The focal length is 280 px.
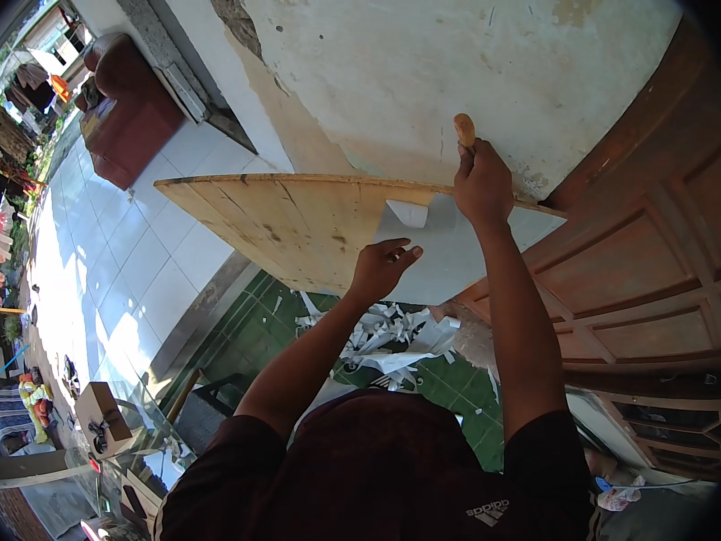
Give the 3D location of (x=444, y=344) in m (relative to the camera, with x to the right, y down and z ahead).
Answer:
(0.451, 0.395, 1.410)

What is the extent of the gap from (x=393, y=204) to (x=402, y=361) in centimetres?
109.2

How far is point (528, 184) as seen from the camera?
0.398 m

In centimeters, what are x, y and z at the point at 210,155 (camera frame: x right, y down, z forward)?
(-99.2, -78.0, 154.8)

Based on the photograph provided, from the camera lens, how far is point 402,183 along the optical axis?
40.3cm

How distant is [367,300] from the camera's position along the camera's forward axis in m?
0.466

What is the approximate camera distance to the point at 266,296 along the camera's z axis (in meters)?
1.566

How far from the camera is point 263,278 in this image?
151.9cm

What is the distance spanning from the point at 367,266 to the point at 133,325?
1715 millimetres

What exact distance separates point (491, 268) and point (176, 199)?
622 millimetres

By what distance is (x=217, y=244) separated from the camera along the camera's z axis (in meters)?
1.395

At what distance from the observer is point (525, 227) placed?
0.477m

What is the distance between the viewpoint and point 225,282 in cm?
133.1

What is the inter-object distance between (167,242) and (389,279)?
5.143ft

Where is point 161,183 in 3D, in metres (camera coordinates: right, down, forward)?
(-0.405, -0.182, 0.441)

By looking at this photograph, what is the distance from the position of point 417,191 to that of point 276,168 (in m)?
1.298

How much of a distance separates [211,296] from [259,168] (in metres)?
0.806

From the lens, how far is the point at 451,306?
1.459m
